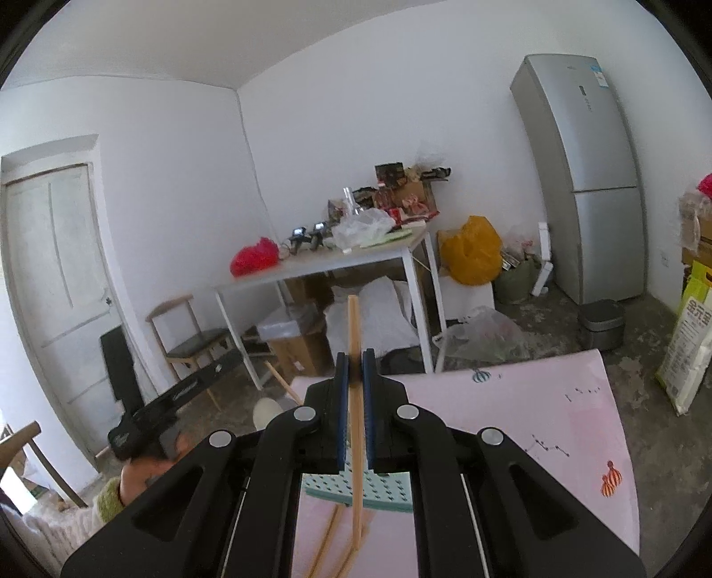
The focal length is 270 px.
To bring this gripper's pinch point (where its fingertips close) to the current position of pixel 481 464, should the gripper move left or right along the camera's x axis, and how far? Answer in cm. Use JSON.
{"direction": "right", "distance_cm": 3.4}

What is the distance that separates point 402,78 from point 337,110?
0.627 metres

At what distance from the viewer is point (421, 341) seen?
103.7cm

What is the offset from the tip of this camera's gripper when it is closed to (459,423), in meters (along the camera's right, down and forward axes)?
(0.182, 0.189, 0.280)

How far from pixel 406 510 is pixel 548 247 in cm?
197.0

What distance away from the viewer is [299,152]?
225.0 centimetres

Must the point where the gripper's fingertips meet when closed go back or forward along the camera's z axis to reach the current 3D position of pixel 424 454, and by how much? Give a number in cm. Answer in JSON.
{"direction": "back", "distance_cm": 6.9}

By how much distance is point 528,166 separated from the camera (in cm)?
159.1

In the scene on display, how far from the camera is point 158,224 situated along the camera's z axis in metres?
1.564

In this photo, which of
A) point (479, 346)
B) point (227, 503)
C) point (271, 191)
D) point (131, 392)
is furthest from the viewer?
point (271, 191)

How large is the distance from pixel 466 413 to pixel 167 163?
2394 mm

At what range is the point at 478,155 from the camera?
1.723 metres

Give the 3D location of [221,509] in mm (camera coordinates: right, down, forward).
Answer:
(-33, 54, 46)

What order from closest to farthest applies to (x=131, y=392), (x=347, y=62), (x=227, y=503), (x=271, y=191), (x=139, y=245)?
1. (x=227, y=503)
2. (x=131, y=392)
3. (x=139, y=245)
4. (x=347, y=62)
5. (x=271, y=191)

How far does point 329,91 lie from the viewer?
1.948 meters

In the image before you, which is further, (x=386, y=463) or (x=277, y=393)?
(x=277, y=393)

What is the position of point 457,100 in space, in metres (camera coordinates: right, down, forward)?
(0.804, -1.491, 1.625)

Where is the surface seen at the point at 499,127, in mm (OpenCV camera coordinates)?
(1107, -1256, 1578)

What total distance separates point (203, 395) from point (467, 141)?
106.42 inches

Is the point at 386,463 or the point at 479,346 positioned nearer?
the point at 386,463

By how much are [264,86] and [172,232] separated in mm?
1812

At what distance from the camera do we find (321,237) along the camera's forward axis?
1518 mm

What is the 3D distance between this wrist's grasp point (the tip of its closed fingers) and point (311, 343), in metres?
1.459

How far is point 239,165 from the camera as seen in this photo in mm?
2328

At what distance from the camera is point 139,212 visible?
1423 millimetres

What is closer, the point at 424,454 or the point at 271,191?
the point at 424,454

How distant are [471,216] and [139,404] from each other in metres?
1.960
